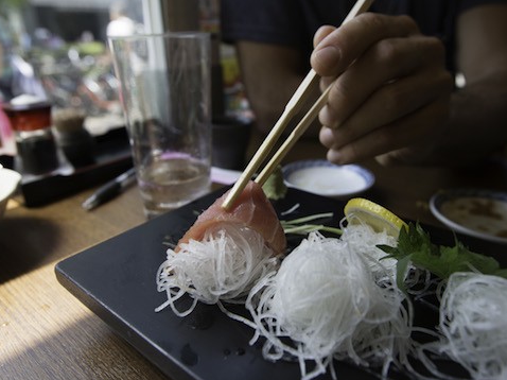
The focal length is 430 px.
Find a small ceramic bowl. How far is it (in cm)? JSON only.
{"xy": [328, 178], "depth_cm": 39.8}
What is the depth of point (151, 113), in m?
0.367
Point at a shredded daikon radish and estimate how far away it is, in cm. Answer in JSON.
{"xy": [329, 311], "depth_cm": 20.4}
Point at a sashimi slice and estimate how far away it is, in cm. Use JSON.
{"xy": [242, 216], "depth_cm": 25.1}
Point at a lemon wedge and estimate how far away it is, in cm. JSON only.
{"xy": [372, 216], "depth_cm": 26.5}
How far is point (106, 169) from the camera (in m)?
0.418
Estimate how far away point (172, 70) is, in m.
0.355
